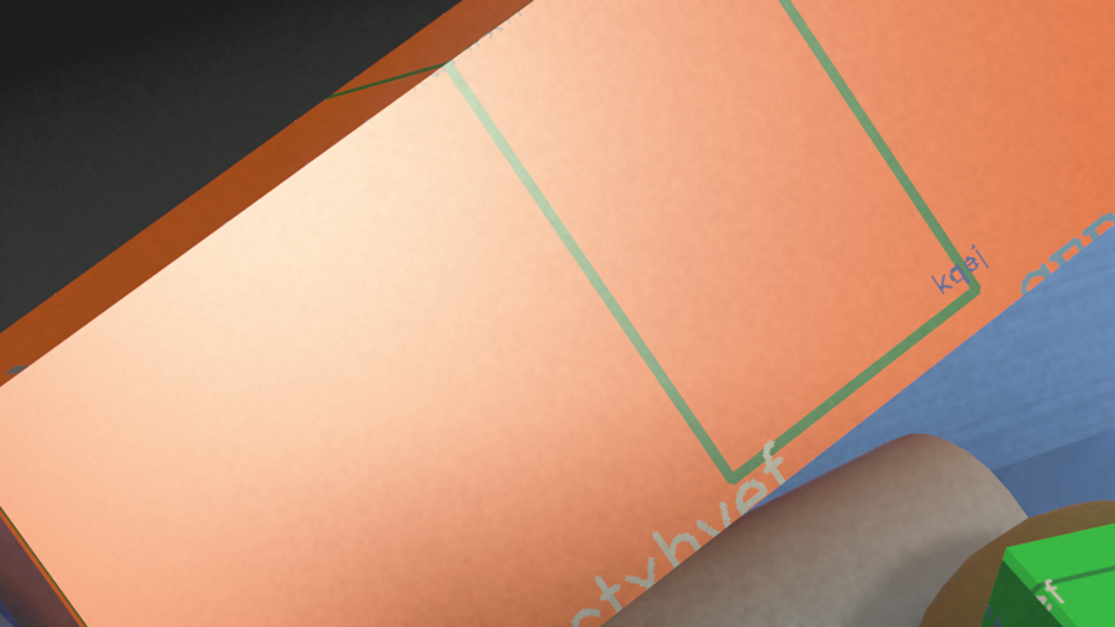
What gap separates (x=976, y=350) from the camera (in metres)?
0.75

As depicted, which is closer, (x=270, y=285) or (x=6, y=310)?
(x=270, y=285)

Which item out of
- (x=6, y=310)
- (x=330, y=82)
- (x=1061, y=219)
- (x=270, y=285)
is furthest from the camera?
(x=330, y=82)

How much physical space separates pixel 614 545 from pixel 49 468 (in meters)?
0.09

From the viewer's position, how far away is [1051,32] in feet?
1.95

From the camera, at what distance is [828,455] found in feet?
2.43

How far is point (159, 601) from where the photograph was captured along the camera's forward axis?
552 mm

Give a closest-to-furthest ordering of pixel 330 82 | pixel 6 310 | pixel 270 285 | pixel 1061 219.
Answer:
pixel 270 285 < pixel 1061 219 < pixel 6 310 < pixel 330 82

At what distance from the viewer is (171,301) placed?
0.55 meters

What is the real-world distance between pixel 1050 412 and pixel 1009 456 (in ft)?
0.04

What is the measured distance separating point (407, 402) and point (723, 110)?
0.07 metres

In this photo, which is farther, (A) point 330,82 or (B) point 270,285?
(A) point 330,82

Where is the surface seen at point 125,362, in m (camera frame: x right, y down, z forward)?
(-0.062, 0.007, 0.551)

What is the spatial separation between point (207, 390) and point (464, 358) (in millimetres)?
39

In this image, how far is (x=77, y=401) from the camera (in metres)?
0.55

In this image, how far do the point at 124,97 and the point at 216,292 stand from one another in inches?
17.68

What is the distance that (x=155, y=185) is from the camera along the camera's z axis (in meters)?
0.94

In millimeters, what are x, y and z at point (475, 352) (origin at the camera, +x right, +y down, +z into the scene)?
(-12, 6, 567)

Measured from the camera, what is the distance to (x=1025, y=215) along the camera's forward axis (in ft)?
1.95

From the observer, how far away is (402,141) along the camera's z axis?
0.56 m

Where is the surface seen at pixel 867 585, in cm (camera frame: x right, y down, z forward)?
(4.9, 4.3, 60.6)

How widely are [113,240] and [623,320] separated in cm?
35.7
